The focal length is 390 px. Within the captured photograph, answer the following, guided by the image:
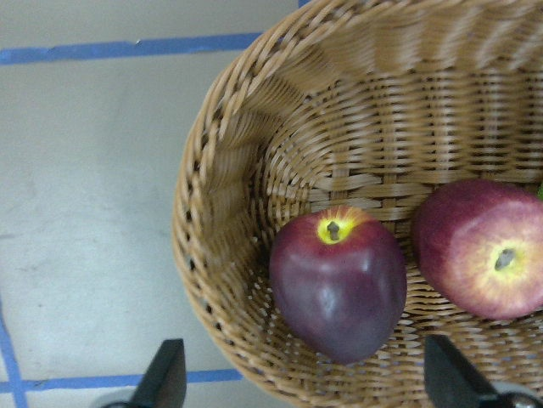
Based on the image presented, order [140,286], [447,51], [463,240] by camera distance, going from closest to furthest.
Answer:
[463,240] < [447,51] < [140,286]

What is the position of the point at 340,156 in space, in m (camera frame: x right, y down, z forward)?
(0.044, -0.031, 0.257)

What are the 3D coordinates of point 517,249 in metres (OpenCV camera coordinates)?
(0.125, 0.023, 0.202)

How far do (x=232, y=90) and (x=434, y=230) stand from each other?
13.2cm

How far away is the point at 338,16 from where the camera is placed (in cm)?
18.4

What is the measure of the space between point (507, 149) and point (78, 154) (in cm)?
28.4

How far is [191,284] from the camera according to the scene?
212mm

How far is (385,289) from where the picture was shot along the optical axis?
21.2 cm

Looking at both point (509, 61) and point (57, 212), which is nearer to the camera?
point (509, 61)

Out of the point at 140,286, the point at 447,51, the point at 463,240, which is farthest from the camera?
the point at 140,286

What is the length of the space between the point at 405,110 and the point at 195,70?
0.448 feet

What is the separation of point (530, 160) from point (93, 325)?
12.87 inches

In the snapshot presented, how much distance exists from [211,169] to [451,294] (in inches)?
5.69

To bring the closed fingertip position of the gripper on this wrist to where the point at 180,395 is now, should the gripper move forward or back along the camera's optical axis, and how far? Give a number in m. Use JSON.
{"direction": "back", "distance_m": 0.022}

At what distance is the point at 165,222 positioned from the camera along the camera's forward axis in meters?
0.273

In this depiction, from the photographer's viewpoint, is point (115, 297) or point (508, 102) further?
point (115, 297)

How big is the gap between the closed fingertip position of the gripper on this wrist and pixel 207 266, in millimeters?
78

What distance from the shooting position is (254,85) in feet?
0.629

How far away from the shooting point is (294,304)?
0.219 meters

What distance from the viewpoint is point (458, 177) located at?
0.854 ft

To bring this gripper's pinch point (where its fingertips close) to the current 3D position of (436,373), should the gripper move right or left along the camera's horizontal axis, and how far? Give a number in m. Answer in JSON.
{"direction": "right", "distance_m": 0.044}

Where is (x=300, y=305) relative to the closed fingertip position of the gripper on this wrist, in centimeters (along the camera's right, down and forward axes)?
(0.3, -0.2, 5.6)

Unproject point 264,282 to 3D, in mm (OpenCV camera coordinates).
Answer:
(-6, 52, 263)

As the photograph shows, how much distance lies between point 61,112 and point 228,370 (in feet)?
0.712

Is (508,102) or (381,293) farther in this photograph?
(508,102)

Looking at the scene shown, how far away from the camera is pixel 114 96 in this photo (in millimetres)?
255

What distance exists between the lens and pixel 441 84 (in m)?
0.249
